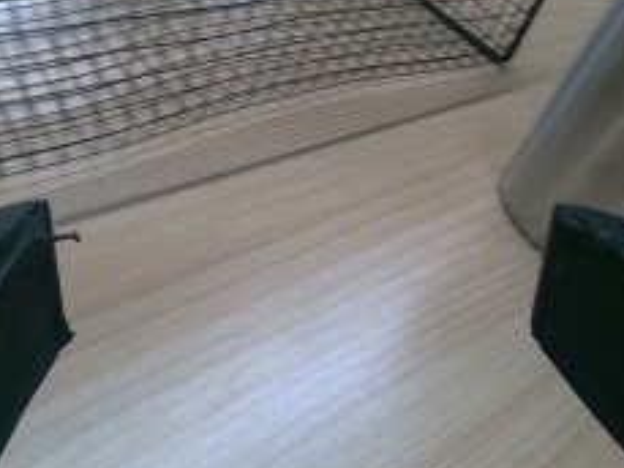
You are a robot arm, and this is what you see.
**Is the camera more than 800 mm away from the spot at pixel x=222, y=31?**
No

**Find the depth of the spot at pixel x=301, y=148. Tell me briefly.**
It's roughly 284 mm from the lens.

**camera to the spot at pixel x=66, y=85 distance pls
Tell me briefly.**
The depth is 279 mm.

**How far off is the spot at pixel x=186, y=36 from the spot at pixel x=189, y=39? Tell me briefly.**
About 3 mm apart.

